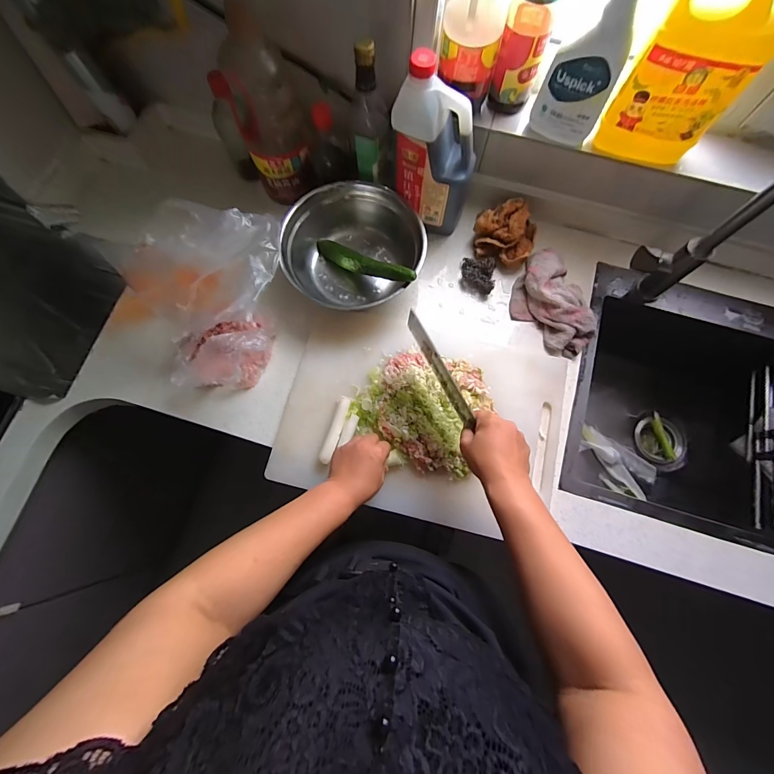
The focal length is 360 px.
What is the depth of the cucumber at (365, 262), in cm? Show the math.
Edges: (316, 244), (414, 280)
Actual size ≈ 18.5 cm
Size in pixels = sqrt((414 - 316)^2 + (280 - 244)^2) = 104 px
Depth = focal length * actual size / size in pixels = 360 * 18.5 / 104 = 64.0 cm
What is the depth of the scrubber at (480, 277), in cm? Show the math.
Edges: (482, 257), (482, 297)
Actual size ≈ 7.4 cm
Size in pixels = 297 - 257 = 40 px
Depth = focal length * actual size / size in pixels = 360 * 7.4 / 40 = 66.6 cm
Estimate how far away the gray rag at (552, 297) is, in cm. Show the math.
Edges: (521, 273), (591, 338)
Actual size ≈ 17.2 cm
Size in pixels = sqrt((591 - 521)^2 + (338 - 273)^2) = 96 px
Depth = focal length * actual size / size in pixels = 360 * 17.2 / 96 = 64.5 cm
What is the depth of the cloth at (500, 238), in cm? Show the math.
Edges: (510, 198), (510, 270)
Actual size ≈ 13.5 cm
Size in pixels = 270 - 198 = 72 px
Depth = focal length * actual size / size in pixels = 360 * 13.5 / 72 = 67.5 cm
